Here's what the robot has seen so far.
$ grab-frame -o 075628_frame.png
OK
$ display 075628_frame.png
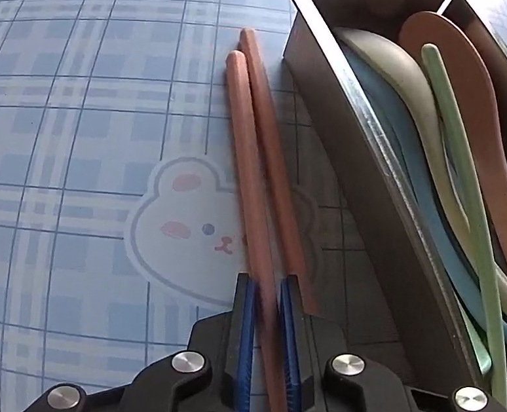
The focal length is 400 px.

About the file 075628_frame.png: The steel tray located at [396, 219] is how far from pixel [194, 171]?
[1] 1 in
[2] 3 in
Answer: 2
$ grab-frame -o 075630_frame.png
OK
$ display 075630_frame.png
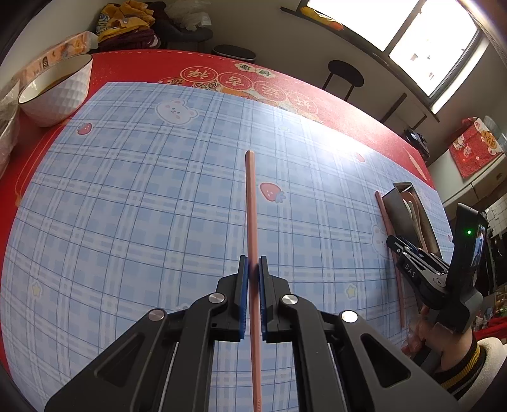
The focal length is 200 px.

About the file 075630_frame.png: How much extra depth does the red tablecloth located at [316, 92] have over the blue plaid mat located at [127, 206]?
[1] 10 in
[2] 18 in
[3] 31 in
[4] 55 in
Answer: 1
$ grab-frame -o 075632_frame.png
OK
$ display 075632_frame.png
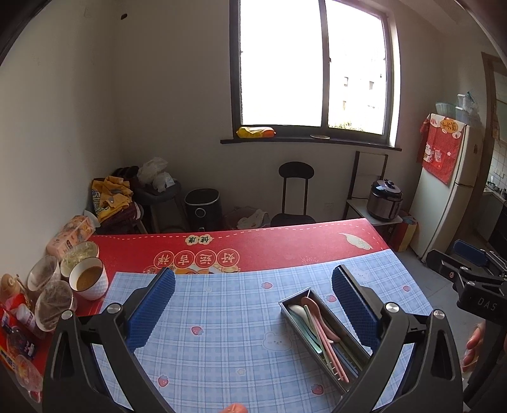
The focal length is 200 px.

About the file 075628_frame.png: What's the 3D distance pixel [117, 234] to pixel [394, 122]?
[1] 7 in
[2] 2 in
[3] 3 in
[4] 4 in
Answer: 4
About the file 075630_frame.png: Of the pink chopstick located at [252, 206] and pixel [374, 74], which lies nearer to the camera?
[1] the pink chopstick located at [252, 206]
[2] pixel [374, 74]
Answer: 1
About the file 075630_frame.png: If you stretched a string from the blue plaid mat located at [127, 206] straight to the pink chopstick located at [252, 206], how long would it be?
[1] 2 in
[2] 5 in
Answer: 2
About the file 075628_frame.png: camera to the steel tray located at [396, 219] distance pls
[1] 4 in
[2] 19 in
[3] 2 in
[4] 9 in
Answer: 1
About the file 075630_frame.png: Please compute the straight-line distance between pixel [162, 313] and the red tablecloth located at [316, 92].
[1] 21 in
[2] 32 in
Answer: 1
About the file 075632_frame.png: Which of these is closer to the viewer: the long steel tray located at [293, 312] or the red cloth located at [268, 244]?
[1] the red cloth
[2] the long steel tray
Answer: 2
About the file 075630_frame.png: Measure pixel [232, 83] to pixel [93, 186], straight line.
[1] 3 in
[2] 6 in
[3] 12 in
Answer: 3
